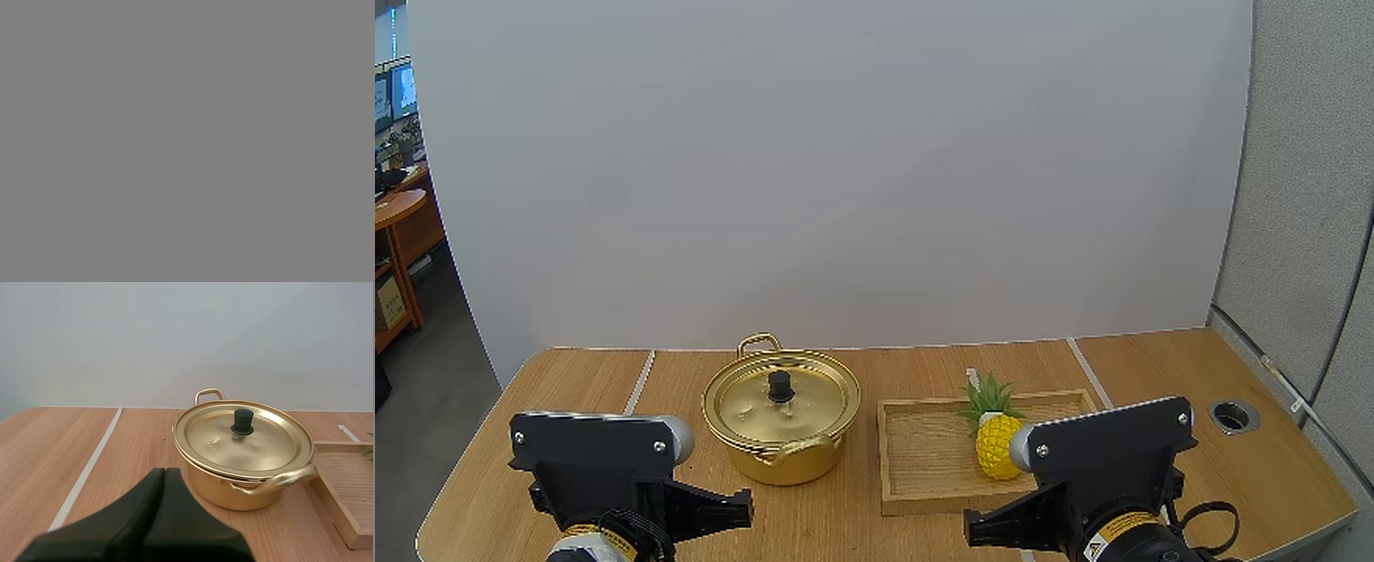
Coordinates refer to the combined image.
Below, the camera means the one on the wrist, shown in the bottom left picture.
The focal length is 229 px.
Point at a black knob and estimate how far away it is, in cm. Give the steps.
Position in the image: (243, 421)
Edge pixels: (242, 408), (242, 435)
Size in the image = 435 - 408 = 27 px
Real size: about 3.3 cm
Depth = focal length * real size / size in the image = 229 * 3.3 / 27 = 28.0 cm
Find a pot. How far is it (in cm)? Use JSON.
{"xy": [244, 457], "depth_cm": 24.8}
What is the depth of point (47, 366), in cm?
45.8
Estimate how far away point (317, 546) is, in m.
0.236
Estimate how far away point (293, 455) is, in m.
0.254
